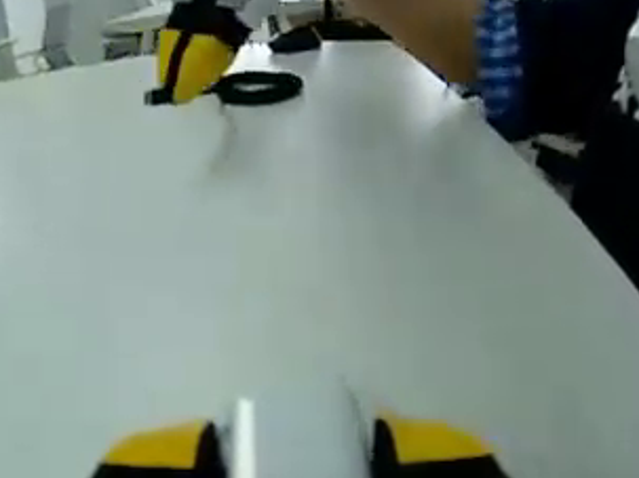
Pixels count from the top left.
The camera is separated from the spot at pixel <47, 363> by 14.9 cm.
The straight-line distance between the spot at pixel <224, 390> and the spot at pixel <161, 253> is 9.4 cm.
The camera is separated from the spot at pixel <370, 87> by 45.8 cm.
By my estimate, the spot at pixel <224, 390> is 14.5 cm from the camera.
